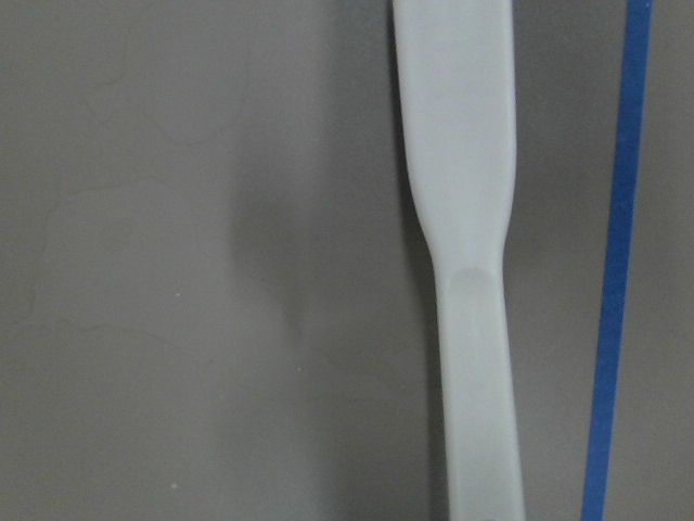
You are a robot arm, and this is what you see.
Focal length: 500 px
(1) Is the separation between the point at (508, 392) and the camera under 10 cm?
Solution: Nope
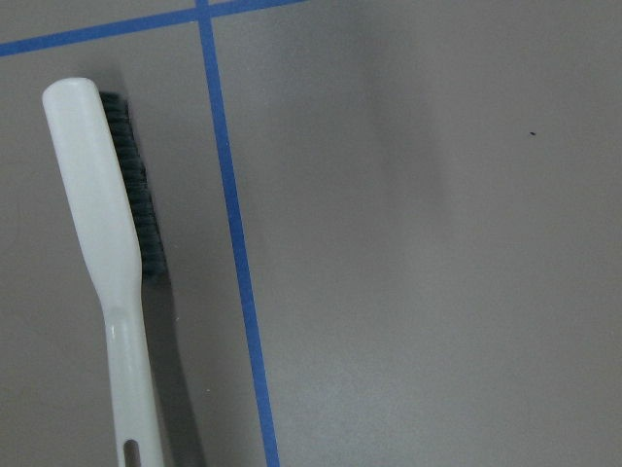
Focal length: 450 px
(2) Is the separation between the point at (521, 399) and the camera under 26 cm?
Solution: Nope
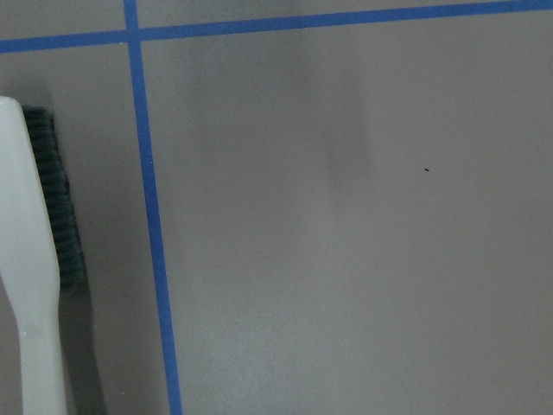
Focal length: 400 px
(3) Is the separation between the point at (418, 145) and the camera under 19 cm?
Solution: Nope
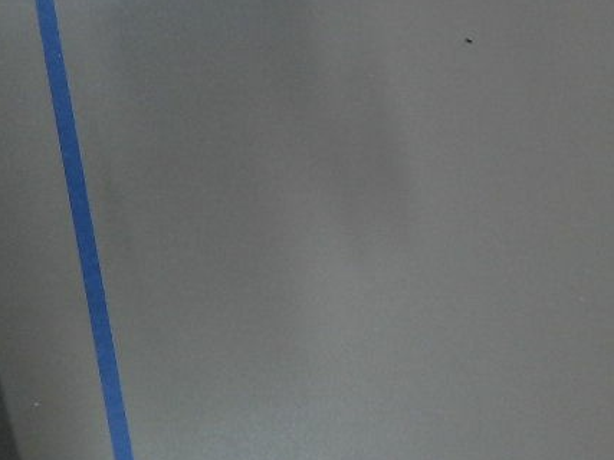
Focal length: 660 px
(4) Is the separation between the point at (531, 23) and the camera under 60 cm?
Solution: Yep
